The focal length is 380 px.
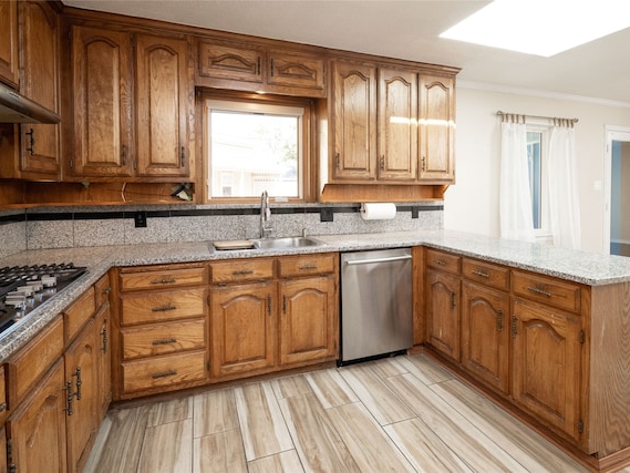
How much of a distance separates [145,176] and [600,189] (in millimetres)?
4958

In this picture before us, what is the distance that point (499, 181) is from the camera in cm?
394

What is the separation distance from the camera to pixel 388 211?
10.8 feet

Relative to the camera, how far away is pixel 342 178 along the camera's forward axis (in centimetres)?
304

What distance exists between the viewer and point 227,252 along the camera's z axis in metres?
2.41

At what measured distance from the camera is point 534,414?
1.98 metres

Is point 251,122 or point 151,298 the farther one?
point 251,122

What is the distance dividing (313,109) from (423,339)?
2.07 m

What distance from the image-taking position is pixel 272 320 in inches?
101

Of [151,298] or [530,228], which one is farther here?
[530,228]

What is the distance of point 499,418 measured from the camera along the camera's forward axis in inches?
83.3

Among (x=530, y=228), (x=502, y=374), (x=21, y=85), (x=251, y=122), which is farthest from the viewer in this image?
(x=530, y=228)

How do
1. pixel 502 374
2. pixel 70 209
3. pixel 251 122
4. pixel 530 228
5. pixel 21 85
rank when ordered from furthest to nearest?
1. pixel 530 228
2. pixel 251 122
3. pixel 70 209
4. pixel 502 374
5. pixel 21 85

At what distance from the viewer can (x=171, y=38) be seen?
8.35ft

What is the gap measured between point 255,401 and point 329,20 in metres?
2.45

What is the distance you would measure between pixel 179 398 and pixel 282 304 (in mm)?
856

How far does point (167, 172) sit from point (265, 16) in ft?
3.87

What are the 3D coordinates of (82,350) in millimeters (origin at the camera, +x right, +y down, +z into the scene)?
(-994, 489, 1665)

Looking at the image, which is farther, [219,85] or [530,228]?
[530,228]

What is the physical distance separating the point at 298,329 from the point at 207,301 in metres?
0.64

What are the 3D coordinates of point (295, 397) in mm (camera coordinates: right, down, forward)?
(-123, 1005, 2400)

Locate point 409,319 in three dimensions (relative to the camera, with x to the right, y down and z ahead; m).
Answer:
(0.72, 0.63, 2.90)

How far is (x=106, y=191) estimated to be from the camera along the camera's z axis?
2.68 metres
